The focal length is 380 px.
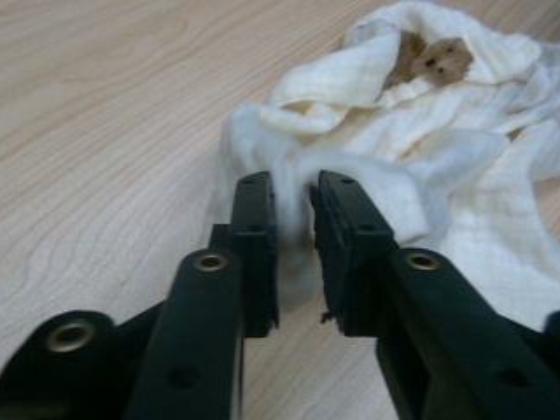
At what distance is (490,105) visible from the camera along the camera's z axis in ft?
0.627

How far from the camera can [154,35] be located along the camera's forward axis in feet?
0.684

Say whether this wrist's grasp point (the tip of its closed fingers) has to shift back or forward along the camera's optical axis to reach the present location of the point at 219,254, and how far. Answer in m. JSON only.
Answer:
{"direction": "back", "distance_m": 0.035}

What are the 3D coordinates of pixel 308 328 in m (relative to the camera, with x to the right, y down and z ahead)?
(0.011, 0.046, 0.149)

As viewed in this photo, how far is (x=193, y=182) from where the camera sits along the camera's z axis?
170 mm

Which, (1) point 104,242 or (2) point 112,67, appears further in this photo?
(2) point 112,67

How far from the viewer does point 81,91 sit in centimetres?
18.4

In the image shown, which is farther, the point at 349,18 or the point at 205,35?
the point at 349,18

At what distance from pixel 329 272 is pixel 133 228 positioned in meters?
0.097

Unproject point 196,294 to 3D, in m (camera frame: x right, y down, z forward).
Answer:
(-0.015, 0.015, 0.066)

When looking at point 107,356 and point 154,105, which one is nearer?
point 107,356

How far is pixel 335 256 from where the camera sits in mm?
89

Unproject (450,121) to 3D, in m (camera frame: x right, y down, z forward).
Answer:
(0.082, -0.043, 0.186)

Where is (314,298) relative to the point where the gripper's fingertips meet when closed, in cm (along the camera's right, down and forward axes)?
(0.7, 3.3, 4.1)

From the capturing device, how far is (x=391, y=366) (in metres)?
0.076

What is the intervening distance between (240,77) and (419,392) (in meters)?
0.177

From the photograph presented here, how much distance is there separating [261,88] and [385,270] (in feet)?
0.491

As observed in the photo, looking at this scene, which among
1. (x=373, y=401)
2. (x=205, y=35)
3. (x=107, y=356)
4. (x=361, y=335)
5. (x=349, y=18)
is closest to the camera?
(x=107, y=356)

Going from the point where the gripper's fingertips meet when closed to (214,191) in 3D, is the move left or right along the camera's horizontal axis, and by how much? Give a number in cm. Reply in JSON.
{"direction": "left", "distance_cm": 3.5}

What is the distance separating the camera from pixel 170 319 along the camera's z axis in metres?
0.060

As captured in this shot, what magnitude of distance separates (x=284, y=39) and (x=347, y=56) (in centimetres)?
6.0

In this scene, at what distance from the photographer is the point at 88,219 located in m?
0.155

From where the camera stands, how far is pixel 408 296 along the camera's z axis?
6.7cm

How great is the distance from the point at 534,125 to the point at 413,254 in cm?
15.2

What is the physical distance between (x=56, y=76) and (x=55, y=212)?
0.078m

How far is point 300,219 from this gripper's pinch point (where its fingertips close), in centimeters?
1.4

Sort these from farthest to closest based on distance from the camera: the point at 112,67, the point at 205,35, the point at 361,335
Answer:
1. the point at 205,35
2. the point at 112,67
3. the point at 361,335
